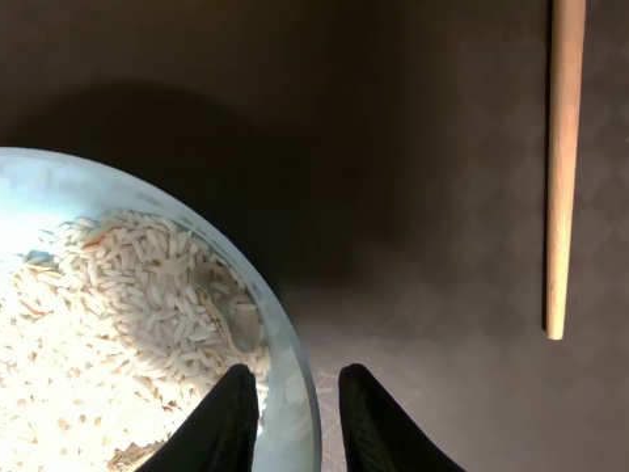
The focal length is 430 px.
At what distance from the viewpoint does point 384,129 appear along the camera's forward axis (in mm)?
124

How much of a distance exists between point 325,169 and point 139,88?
0.058 meters

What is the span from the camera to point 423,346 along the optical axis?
133 millimetres

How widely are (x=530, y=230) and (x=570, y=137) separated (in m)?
0.029

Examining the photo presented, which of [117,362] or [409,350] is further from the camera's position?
[409,350]

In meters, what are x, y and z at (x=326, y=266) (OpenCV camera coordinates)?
(0.004, 0.009, 0.128)

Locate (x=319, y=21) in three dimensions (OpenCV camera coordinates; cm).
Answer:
(0.1, -6.0, 11.9)

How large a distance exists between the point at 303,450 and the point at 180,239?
6.1 cm

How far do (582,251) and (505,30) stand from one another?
69mm

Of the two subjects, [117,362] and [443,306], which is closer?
[117,362]

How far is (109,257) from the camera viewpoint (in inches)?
4.19

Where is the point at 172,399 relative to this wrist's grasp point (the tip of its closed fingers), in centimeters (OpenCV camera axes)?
(-3.2, 0.9, 1.5)

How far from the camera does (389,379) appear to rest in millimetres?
134

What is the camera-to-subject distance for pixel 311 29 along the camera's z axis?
4.71 inches

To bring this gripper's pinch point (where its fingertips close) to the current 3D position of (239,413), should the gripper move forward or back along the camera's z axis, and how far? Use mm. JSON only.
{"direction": "back", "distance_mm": 18}

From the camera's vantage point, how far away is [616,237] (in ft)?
0.432

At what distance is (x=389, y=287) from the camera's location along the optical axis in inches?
5.11

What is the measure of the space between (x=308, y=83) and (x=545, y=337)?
106mm

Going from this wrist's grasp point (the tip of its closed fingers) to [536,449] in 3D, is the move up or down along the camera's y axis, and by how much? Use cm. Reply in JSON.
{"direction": "down", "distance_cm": 3.5}

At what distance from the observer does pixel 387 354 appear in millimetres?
132

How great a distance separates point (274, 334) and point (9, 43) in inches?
4.33

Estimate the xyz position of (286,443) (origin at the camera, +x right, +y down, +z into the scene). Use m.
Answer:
(-0.007, 0.053, 0.108)

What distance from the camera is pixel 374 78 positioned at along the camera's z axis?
0.122 meters

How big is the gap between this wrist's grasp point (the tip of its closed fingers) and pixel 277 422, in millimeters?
21
